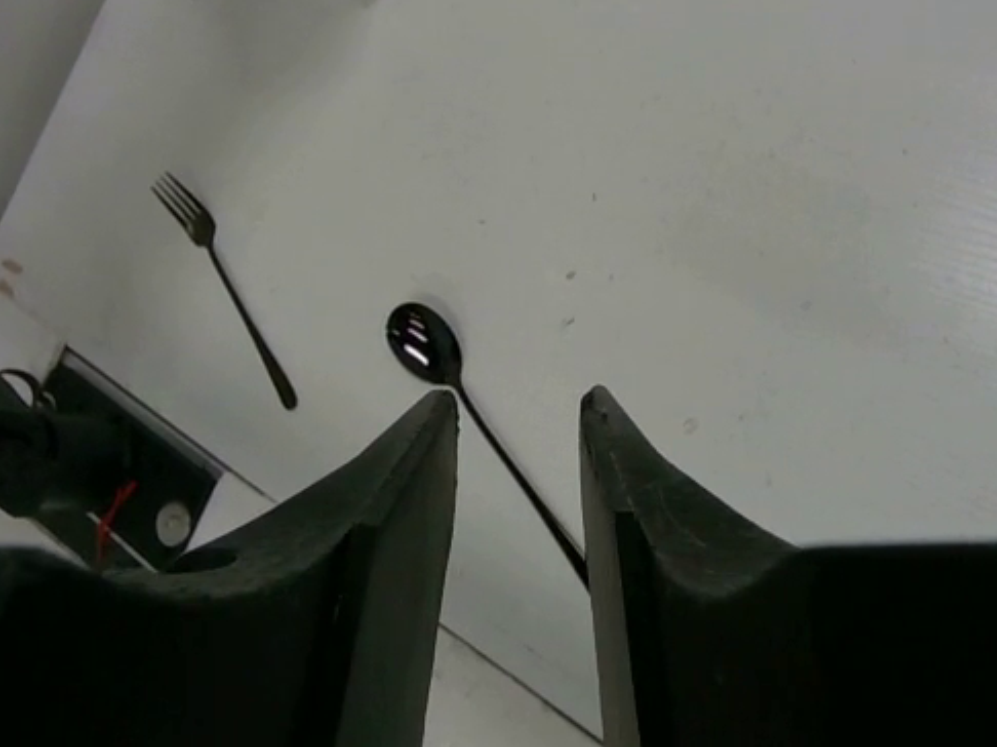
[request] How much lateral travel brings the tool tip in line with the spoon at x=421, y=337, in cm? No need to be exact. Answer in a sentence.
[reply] Seen from the wrist camera, the spoon at x=421, y=337 is offset from the fingertips by 7 centimeters left.
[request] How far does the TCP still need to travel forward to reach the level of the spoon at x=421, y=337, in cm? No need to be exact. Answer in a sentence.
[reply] Only counting the approach direction, the spoon at x=421, y=337 is forward of the fingertip plane by 20 centimeters.
